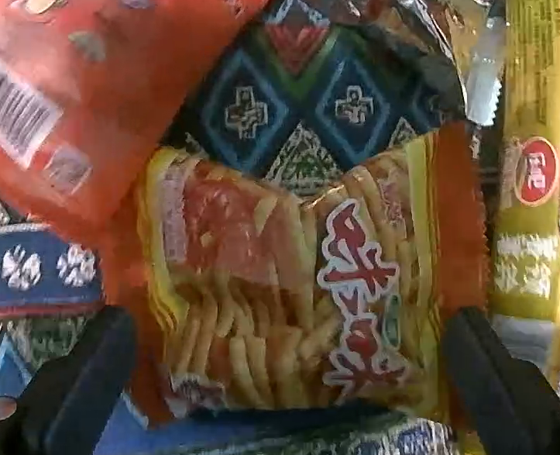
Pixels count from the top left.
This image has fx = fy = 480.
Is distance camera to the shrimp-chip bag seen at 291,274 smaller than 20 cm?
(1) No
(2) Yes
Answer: (2) Yes
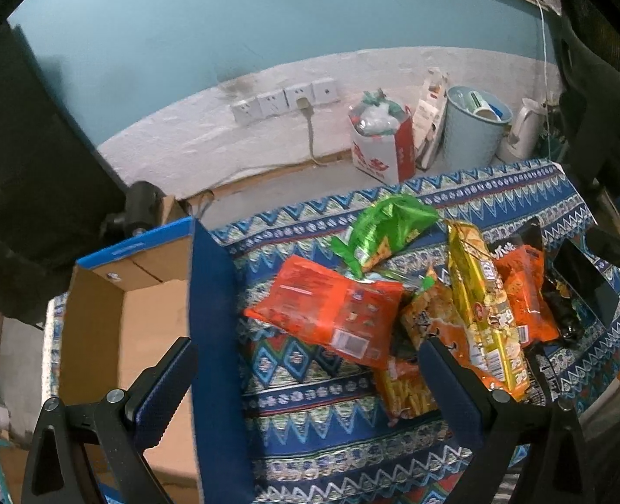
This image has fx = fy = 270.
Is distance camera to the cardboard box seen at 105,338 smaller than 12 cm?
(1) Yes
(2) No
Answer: (2) No
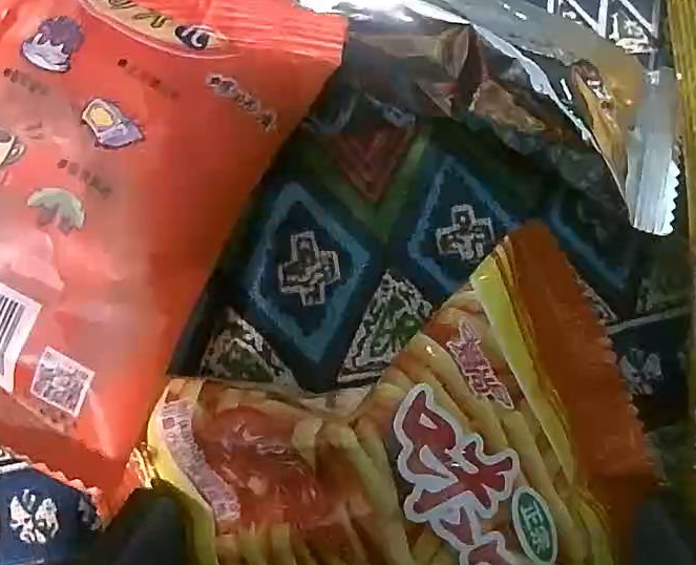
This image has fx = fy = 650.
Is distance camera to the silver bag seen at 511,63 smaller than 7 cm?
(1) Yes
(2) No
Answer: (2) No
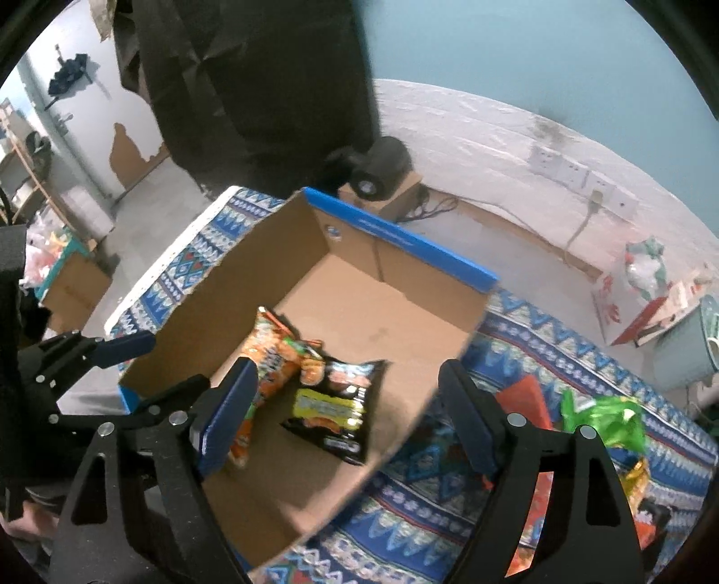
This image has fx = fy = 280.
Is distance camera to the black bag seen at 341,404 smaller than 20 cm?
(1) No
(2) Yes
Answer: (1) No
